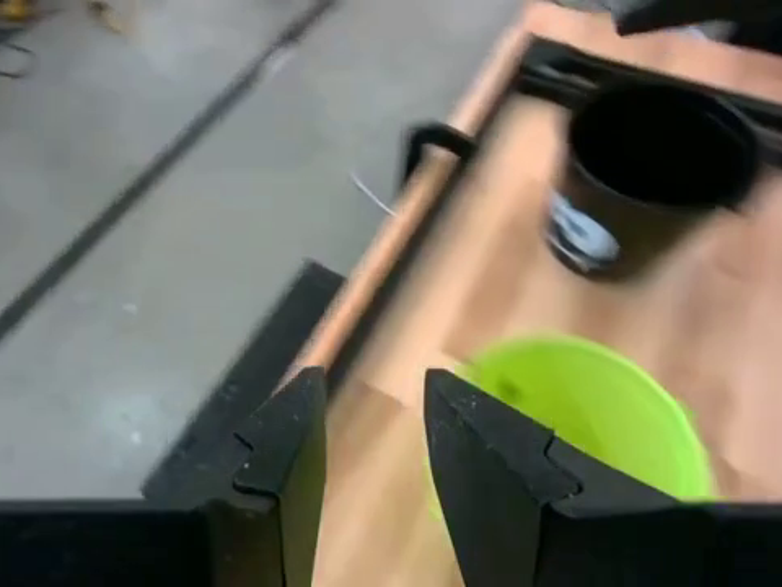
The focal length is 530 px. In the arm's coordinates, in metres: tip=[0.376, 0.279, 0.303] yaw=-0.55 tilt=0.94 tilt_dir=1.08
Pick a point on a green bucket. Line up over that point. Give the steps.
Green bucket: pixel (561, 377)
Spot straight below the gripper: (382, 571)
Offset right in the image: about 0.122 m
Offset up in the image: about 0.103 m
Image right, in the arm's axes = (cos(yaw), sin(yaw)) = (cos(-0.55), sin(-0.55)) = (0.853, -0.523)
Image up, in the arm's axes = (-sin(yaw), cos(yaw)) = (0.523, 0.853)
Move = offset right * image right + offset up * image up = 0.122 * (0.853, -0.523) + 0.103 * (0.523, 0.853) = (0.158, 0.024) m
Target = tip + move = (0.376, 0.279) + (0.158, 0.024) = (0.534, 0.303) m
Distance to move = sqrt(0.158^2 + 0.024^2) = 0.160 m
Already lined up (within 0.02 m)? 0.160 >= 0.02, so no
